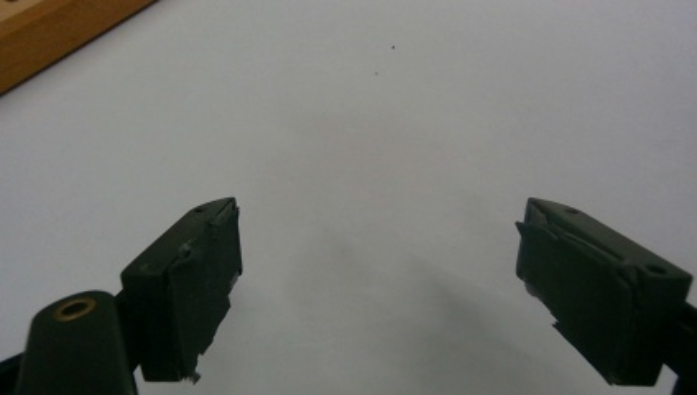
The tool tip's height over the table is 2.2 cm.
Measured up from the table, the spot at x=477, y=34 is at 0.0 cm.
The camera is 12.2 cm above the table.
